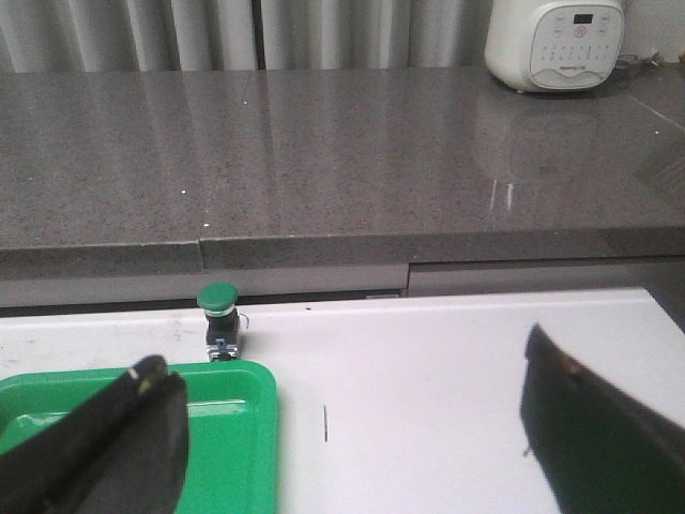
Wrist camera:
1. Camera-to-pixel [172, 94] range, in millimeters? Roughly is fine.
around 953 mm
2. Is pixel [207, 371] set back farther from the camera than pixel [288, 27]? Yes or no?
no
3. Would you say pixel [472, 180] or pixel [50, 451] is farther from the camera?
pixel [472, 180]
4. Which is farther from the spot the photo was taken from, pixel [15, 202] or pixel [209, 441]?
pixel [15, 202]
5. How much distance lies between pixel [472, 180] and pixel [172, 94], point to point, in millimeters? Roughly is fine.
around 578 mm
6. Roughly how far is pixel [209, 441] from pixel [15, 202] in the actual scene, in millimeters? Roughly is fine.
around 381 mm
